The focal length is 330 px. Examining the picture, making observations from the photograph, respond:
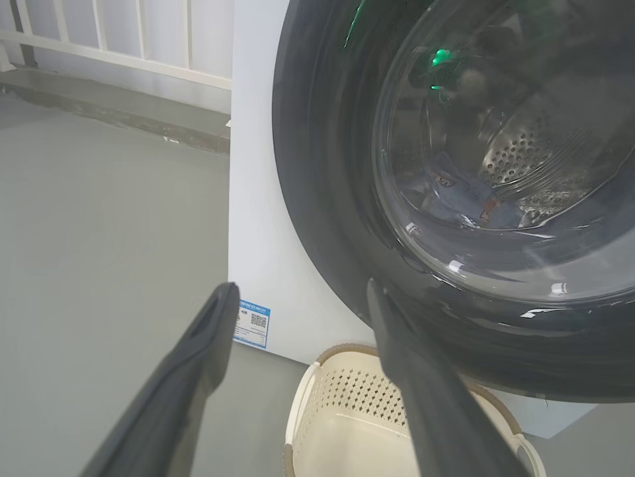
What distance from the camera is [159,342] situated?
1.796 ft

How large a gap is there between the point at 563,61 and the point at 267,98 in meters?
0.274

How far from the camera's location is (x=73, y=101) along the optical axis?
959mm

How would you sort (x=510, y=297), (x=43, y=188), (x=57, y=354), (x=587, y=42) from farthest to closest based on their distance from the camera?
(x=43, y=188) → (x=57, y=354) → (x=510, y=297) → (x=587, y=42)

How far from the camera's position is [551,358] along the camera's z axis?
13.55 inches

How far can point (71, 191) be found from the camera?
777 mm

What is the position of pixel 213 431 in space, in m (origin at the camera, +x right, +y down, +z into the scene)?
(-0.148, 0.277, 0.456)

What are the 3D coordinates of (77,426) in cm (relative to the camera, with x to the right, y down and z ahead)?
(-33.0, 26.0, 42.5)

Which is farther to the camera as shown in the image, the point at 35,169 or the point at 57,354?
the point at 35,169

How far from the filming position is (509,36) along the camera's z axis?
0.890 ft

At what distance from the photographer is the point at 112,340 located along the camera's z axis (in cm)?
53.5

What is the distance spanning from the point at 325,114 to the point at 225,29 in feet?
2.372

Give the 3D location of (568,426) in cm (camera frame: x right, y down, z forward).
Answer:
(42.9, 32.2, 53.9)

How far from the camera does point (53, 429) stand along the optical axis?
1.366ft

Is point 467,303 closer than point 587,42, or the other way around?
point 587,42

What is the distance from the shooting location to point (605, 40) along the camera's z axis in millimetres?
254

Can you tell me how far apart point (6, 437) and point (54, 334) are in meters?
0.164

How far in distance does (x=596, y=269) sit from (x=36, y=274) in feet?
2.933

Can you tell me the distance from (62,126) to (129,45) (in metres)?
0.351

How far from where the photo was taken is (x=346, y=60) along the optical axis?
10.47 inches

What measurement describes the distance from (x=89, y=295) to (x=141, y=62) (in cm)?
71.0

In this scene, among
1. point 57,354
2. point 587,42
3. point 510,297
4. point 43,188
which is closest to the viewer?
point 587,42

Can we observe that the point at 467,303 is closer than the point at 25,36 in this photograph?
Yes
